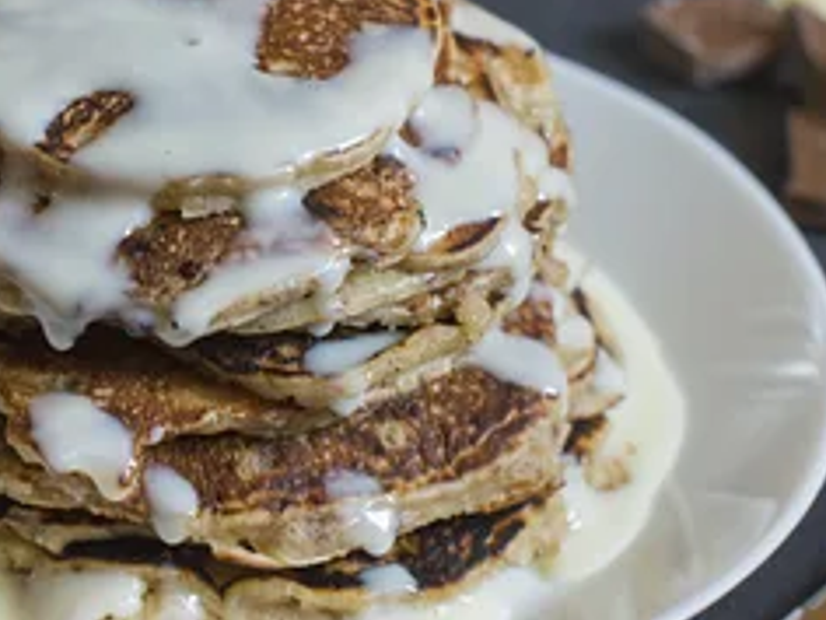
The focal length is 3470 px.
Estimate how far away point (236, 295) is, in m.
0.52
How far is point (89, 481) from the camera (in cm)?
53.4
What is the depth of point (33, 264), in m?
0.53
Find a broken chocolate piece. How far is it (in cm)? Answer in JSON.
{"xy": [712, 36], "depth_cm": 72.5}
